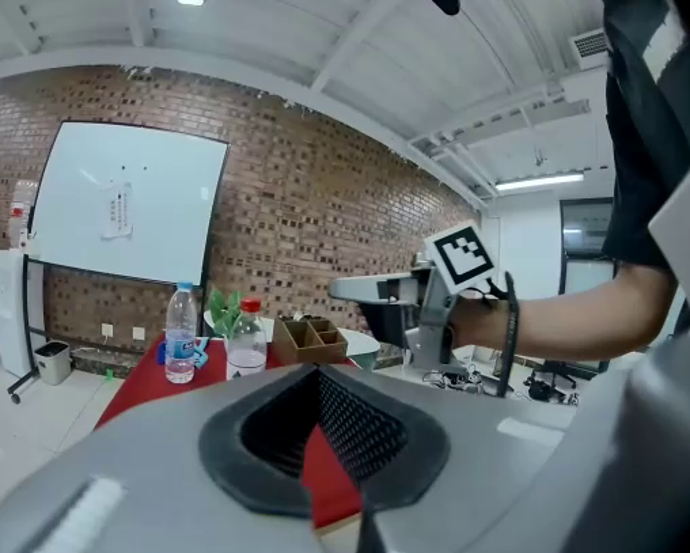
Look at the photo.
### Roughly how far is the spot at <389, 228> from the spot at <471, 226> in the actual scene?
204.6 centimeters

### Camera distance of the spot at <323, 355>?
58.2 centimeters

### depth from camera for the bottle at <245, 341>
28.8 centimeters

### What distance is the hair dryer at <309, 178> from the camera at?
I can't spot any hair dryer.

